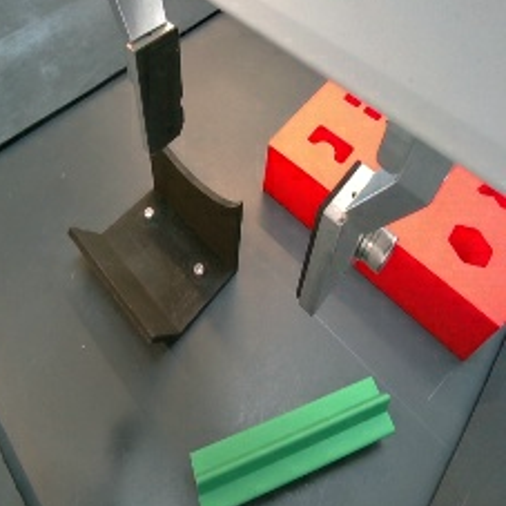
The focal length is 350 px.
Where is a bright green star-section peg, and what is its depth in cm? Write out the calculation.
Pixel: (293, 449)
Endpoints: (197, 487), (389, 404)
Apparent span = √((389 − 197)² + (487 − 404)²) = 209 px
Real span ≈ 14.9 cm
Depth = focal length × real span ÷ apparent span = 350 × 14.9 ÷ 209 = 25.0 cm
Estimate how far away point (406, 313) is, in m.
0.324
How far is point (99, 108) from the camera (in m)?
0.451
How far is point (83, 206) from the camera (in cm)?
37.8
